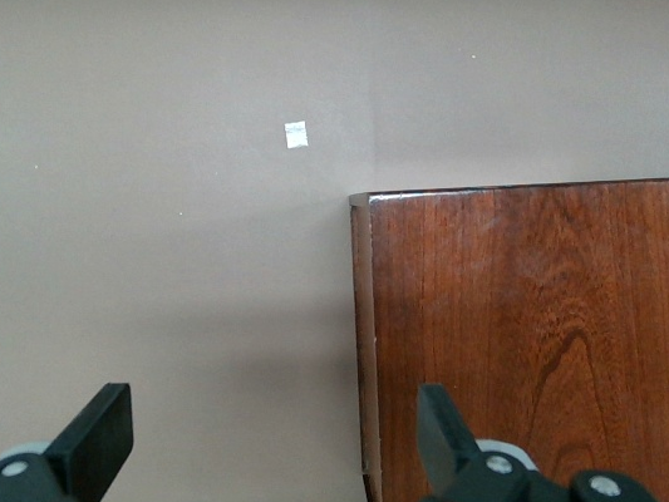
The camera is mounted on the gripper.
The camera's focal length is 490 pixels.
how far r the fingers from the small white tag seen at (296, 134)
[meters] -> 0.441 meters.
